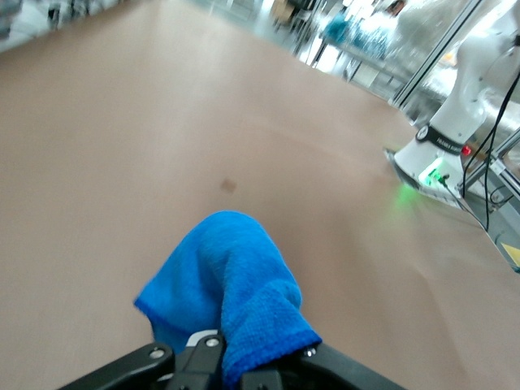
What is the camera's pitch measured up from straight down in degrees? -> 54
